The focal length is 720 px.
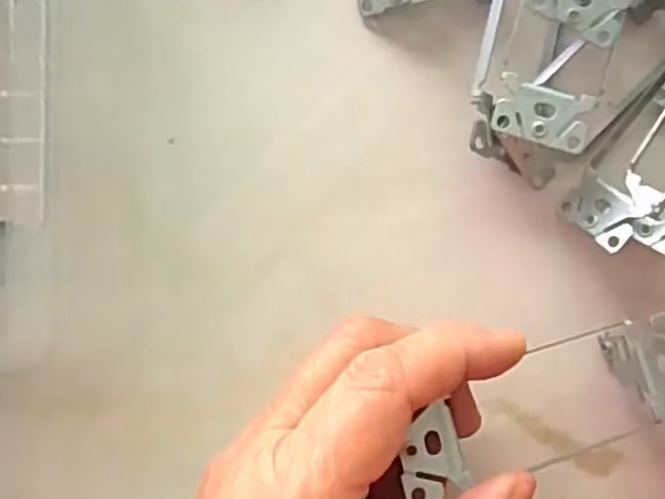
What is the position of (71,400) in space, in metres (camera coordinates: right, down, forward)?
(-0.086, 0.051, 0.278)

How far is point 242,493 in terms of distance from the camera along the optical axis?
19.6 centimetres

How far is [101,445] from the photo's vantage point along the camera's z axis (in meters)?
0.28

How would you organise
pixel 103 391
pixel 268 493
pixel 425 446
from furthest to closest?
pixel 103 391
pixel 425 446
pixel 268 493

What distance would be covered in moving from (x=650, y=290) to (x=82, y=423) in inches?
8.11

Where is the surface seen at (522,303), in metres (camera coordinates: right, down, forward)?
(0.070, 0.020, 0.261)

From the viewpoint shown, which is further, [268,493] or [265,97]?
[265,97]

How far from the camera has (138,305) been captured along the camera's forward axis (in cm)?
27.7

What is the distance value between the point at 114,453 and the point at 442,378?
0.13 meters

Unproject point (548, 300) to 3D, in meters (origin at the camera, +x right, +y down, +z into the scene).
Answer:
(0.080, 0.019, 0.260)

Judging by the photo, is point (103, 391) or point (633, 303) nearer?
point (633, 303)

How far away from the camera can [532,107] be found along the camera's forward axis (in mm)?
236

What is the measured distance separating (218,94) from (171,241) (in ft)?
0.18

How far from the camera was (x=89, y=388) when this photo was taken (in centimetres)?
27.8

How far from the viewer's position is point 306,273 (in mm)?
271

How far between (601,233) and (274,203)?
11.9cm

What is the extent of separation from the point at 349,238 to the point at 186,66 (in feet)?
0.28

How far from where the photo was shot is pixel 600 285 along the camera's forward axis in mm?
256

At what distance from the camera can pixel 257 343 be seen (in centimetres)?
27.2

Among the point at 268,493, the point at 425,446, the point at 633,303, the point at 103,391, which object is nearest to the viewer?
the point at 268,493

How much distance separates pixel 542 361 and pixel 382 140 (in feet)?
0.33

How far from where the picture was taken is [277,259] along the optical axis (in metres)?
0.27
